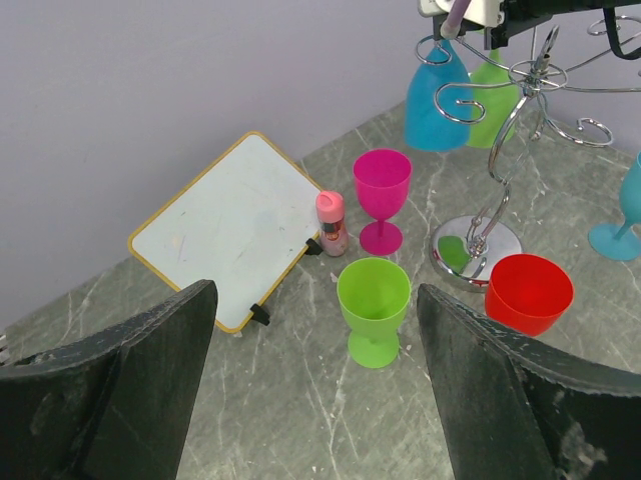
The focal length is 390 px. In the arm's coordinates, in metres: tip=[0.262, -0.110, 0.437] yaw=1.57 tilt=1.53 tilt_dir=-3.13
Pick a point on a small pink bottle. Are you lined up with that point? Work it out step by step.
Small pink bottle: pixel (331, 205)
Going straight down, the gripper lands at: (365, 468)
Error right in the picture ≈ -0.029 m
Error up in the picture ≈ 0.324 m
Picture right, in the arm's axes = (cos(yaw), sin(yaw)) = (cos(1.57), sin(1.57)) = (0.001, 1.000)
Picture up, in the arm's axes = (-sin(yaw), cos(yaw)) = (-1.000, 0.001)
Move = error right × picture right + error up × picture up = -0.029 × (0.001, 1.000) + 0.324 × (-1.000, 0.001) = (-0.324, -0.029) m
Goal = tip + move = (0.262, -0.110) + (-0.324, -0.029) = (-0.062, -0.139) m
Distance to move = √((-0.324)² + (-0.029)²) = 0.325 m
Lined up (within 0.02 m)? 0.325 ≥ 0.02, so no
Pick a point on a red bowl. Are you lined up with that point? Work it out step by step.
Red bowl: pixel (531, 290)
Going straight down, the gripper lands at: (365, 468)
Error right in the picture ≈ 0.216 m
Error up in the picture ≈ 0.175 m
Picture right, in the arm's axes = (cos(yaw), sin(yaw)) = (cos(1.57), sin(1.57)) = (0.001, 1.000)
Picture up, in the arm's axes = (-sin(yaw), cos(yaw)) = (-1.000, 0.001)
Move = error right × picture right + error up × picture up = 0.216 × (0.001, 1.000) + 0.175 × (-1.000, 0.001) = (-0.175, 0.216) m
Goal = tip + move = (0.262, -0.110) + (-0.175, 0.216) = (0.087, 0.106) m
Distance to move = √((-0.175)² + 0.216²) = 0.278 m
Lined up (within 0.02 m)? 0.278 ≥ 0.02, so no
